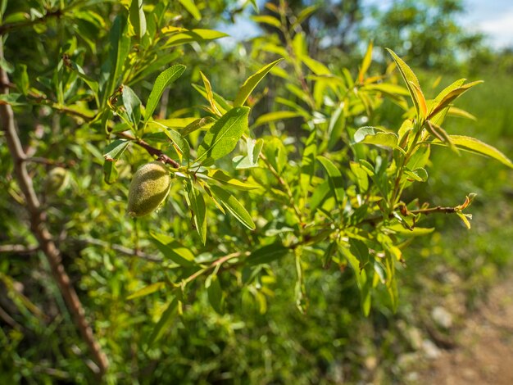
How wide should I open the fingers to get around the brown branch seen at (415, 212) in mm?
Answer:
3 mm
How broad is the green almond fruit seen at (148, 188) in mm?
Answer:
23 mm
Please, the length of the green almond fruit seen at (148, 188) in mm?
Answer:
36 mm
What's the depth of the narrow green leaf seen at (116, 55) in this frame in mm?
Answer:
426 mm
